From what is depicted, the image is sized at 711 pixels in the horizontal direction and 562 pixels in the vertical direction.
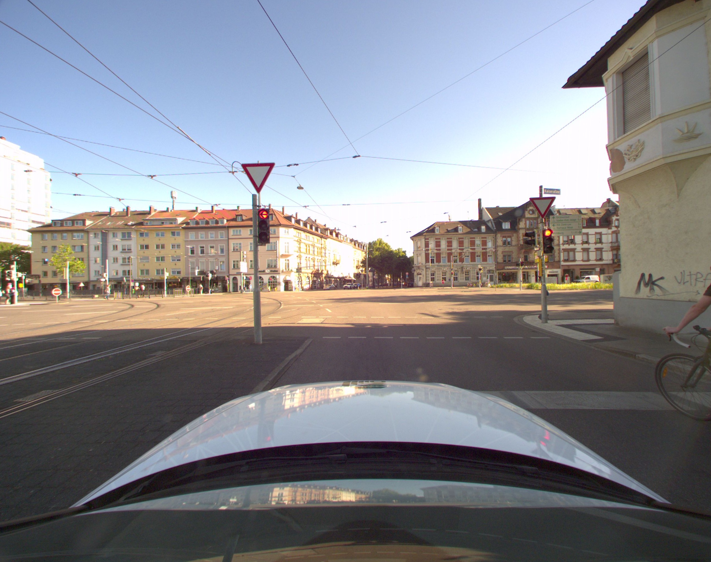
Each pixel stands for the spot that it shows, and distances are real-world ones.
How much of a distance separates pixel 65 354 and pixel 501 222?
6560cm

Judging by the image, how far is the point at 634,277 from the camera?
23.4 feet

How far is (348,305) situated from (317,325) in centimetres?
668

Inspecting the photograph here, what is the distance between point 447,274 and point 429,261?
4.87m

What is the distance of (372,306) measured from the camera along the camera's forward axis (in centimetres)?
1521

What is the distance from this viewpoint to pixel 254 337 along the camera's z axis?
23.0 feet

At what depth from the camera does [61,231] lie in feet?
192

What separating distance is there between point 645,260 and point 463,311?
660 centimetres

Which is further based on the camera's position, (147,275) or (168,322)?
(147,275)

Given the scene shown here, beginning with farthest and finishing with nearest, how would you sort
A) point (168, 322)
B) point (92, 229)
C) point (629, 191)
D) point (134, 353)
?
1. point (92, 229)
2. point (168, 322)
3. point (629, 191)
4. point (134, 353)

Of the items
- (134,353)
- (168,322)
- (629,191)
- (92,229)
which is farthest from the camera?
(92,229)

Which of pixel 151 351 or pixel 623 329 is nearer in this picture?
pixel 151 351

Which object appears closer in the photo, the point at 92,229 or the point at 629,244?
the point at 629,244

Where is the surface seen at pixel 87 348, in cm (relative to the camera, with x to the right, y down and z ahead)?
(-618, 154, 601)

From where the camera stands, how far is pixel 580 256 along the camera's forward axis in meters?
56.9

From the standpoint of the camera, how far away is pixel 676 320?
9.45 ft

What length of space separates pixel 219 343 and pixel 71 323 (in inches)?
372

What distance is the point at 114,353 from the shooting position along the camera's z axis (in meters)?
5.64

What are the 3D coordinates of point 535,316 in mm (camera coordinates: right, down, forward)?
(6784, 1410, 10290)

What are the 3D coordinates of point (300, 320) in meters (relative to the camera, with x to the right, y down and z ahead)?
(-2.21, 1.50, 9.84)

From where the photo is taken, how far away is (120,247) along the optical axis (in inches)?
2308

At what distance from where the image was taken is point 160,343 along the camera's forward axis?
21.0 ft

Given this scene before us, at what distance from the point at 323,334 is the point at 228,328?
3365 millimetres
